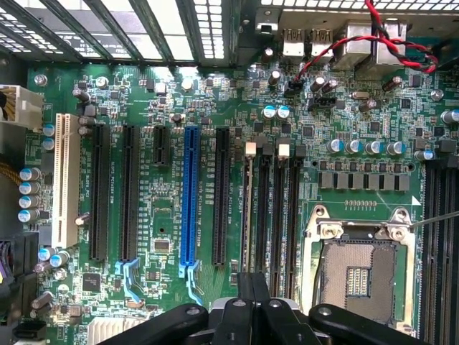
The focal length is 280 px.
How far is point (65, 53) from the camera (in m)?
0.180
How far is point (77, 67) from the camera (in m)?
0.193
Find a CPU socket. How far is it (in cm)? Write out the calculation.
Location: (362, 269)
Edges: (302, 265), (413, 271)
Span in pixels = √((413 - 302)² + (271 - 265)²) = 111 px
Actual span ≈ 7.7 cm
Distance from the camera = focal length × actual span / span in pixels = 280 × 7.7 / 111 = 19.4 cm
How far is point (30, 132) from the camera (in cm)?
19.2
